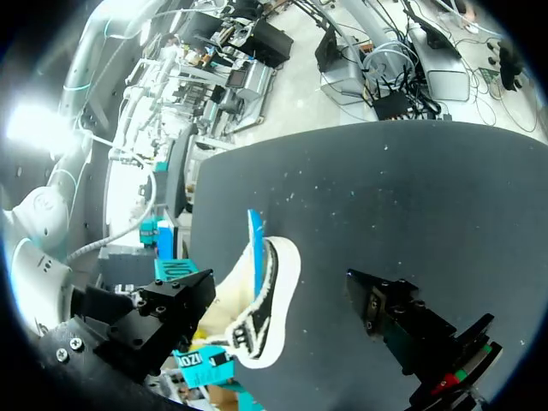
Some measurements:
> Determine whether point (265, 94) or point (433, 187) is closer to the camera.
point (433, 187)
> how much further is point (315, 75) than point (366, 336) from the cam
roughly 104.1 cm
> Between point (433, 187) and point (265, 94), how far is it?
roughly 194.8 cm
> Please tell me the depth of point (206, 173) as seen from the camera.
roughly 58.8 cm
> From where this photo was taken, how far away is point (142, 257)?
roughly 134.1 cm
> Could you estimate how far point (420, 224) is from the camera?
roughly 13.3 cm
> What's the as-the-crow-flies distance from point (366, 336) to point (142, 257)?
roughly 187.8 cm
